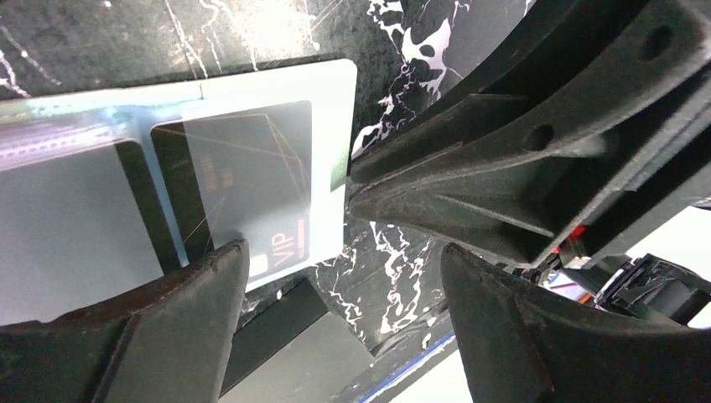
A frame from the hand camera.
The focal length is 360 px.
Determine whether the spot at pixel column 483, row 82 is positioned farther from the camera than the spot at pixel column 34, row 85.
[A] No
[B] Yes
B

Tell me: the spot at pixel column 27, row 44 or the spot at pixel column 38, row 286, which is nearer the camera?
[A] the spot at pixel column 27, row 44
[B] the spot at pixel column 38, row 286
A

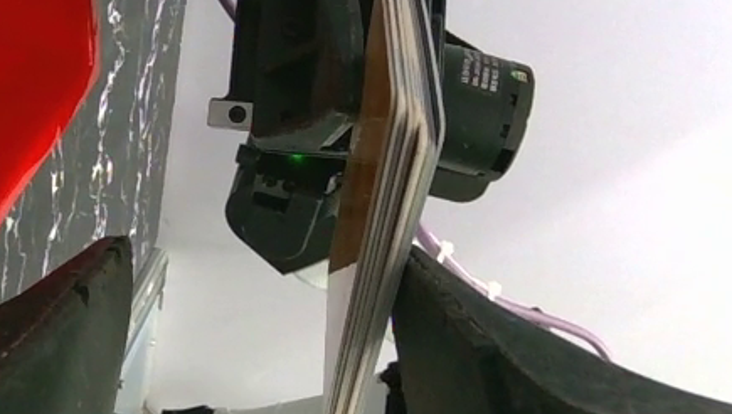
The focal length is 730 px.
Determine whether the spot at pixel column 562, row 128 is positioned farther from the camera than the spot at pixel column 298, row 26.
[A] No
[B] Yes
B

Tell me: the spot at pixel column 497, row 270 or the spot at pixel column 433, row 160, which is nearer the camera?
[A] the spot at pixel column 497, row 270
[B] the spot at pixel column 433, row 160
B

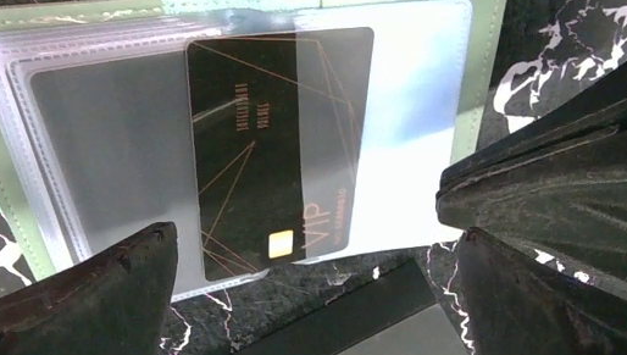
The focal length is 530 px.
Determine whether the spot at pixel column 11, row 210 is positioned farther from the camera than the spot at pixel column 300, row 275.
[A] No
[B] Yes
A

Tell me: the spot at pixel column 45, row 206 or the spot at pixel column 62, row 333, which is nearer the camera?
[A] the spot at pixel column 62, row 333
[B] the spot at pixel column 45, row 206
A

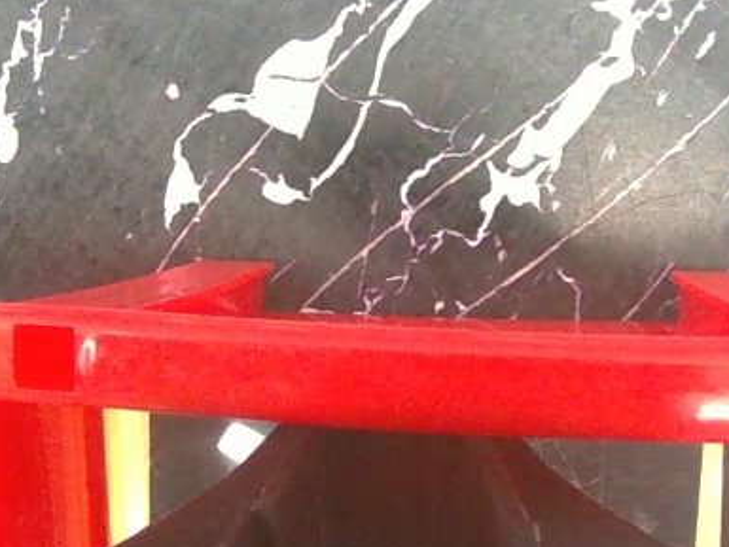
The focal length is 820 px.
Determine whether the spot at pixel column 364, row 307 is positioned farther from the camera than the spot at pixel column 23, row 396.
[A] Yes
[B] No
A

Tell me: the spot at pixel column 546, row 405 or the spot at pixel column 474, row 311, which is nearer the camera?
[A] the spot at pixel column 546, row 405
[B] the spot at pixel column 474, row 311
A

